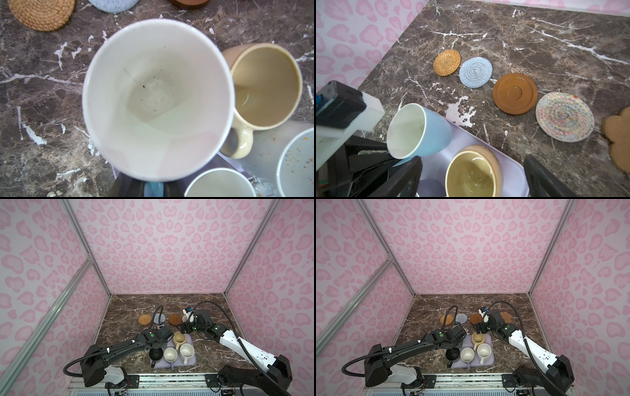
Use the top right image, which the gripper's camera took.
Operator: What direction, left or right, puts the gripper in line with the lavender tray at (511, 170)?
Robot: Right
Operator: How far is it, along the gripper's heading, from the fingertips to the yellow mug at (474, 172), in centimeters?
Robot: 8.4 cm
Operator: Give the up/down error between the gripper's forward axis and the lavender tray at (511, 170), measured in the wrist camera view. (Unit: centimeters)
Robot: Down 14.8 cm
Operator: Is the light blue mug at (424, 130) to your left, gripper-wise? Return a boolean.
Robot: True
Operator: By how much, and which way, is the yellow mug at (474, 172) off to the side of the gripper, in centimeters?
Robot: Right 0.6 cm
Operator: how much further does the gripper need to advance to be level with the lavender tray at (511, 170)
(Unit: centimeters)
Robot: 8.4 cm
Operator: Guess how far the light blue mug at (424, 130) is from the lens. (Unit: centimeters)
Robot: 16.6 cm
